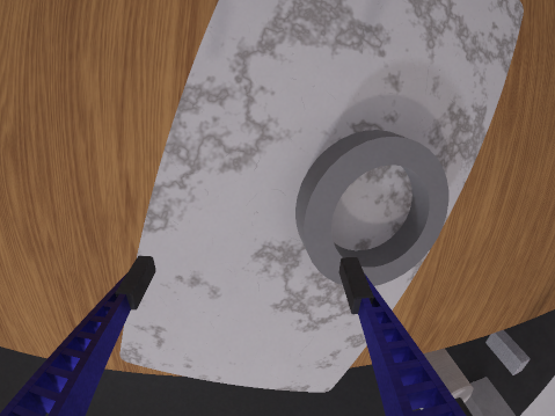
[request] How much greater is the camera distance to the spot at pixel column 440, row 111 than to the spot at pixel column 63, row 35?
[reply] approx. 63 mm
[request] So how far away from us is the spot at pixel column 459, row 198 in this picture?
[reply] approx. 240 mm
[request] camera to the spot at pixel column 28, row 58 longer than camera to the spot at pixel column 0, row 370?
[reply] no
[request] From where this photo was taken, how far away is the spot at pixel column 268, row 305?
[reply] approx. 246 mm
